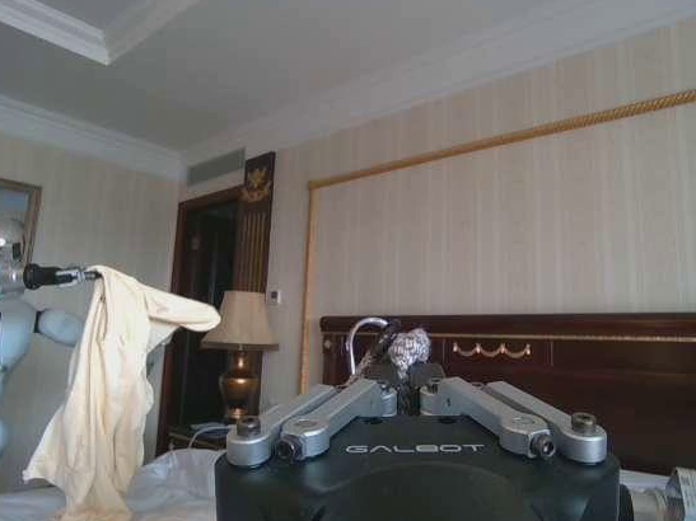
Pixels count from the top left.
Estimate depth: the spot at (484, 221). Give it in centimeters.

221.4 cm

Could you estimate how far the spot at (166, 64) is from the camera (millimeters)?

2743 mm

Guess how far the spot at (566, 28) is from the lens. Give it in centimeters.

206.5 cm

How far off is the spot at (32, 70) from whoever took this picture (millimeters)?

2882 mm

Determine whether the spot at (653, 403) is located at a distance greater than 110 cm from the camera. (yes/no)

yes

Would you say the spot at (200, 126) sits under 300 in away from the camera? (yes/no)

yes

